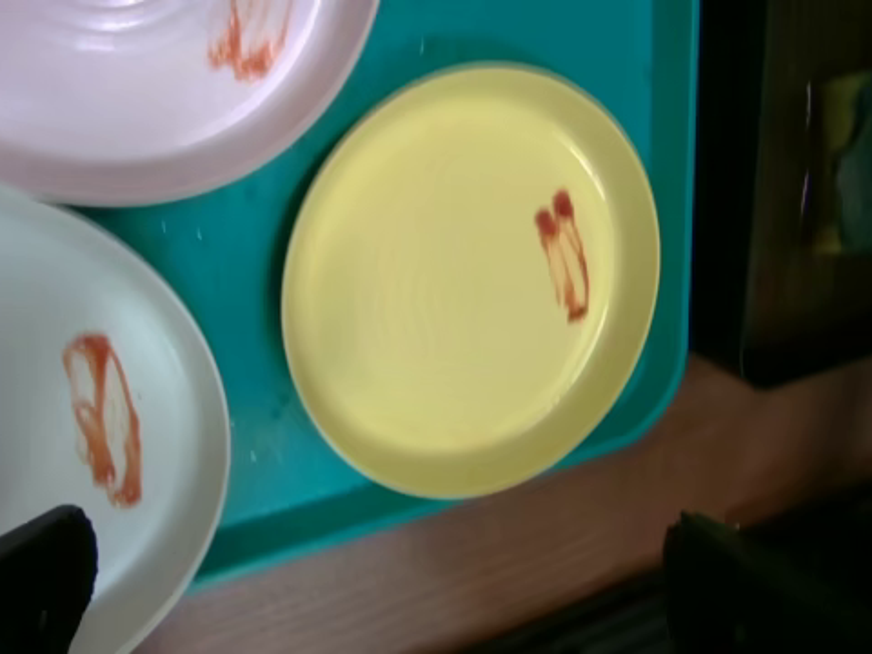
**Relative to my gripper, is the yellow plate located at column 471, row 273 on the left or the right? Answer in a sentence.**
That's right.

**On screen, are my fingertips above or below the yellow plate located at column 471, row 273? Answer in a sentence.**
In the photo, the fingertips are below the yellow plate located at column 471, row 273.

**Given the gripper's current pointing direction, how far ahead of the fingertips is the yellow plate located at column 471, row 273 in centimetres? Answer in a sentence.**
I'd say 18.2 centimeters.

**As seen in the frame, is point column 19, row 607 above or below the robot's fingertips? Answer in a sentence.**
In the frame, point column 19, row 607 is below the robot's fingertips.

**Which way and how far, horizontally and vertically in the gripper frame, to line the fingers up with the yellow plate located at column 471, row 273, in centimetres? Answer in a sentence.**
The gripper should go 4.2 centimeters to the right and 2.3 centimeters down.

